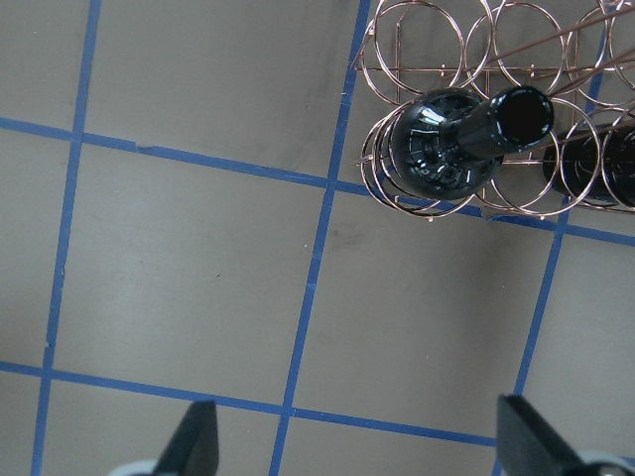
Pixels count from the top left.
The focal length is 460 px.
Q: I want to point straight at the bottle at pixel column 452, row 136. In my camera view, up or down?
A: up
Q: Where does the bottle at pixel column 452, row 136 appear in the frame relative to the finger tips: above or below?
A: above
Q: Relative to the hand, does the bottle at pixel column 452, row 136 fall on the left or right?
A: right
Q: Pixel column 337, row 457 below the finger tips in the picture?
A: yes
